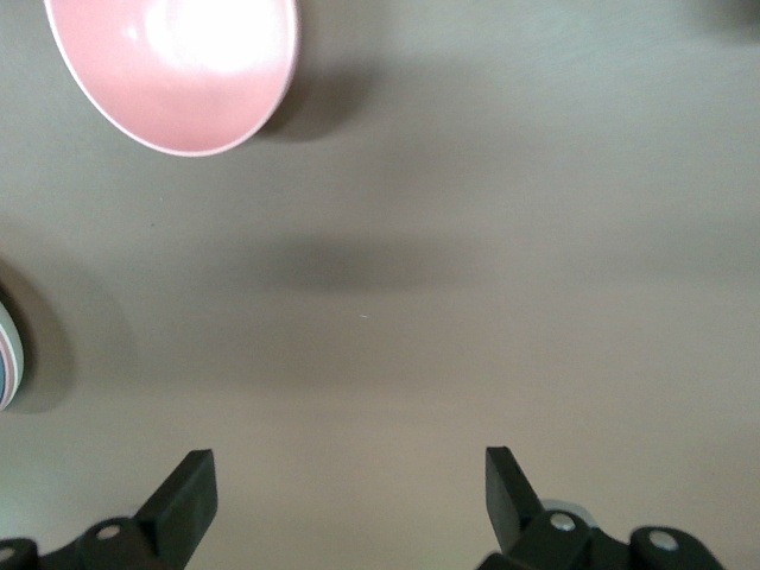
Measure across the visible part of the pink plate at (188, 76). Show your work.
Actual span: about 12.5 cm
Edge pixels: (75, 78), (290, 78)
Span in pixels = 290 - 75 = 215 px
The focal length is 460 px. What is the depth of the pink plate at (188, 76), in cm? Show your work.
Distance = focal length * actual span / span in pixels = 460 * 12.5 / 215 = 26.7 cm
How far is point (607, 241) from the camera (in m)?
0.302
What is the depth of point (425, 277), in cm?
33.5
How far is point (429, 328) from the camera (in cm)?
35.1
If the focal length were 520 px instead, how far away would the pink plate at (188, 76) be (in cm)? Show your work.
Distance = focal length * actual span / span in pixels = 520 * 12.5 / 215 = 30.2 cm
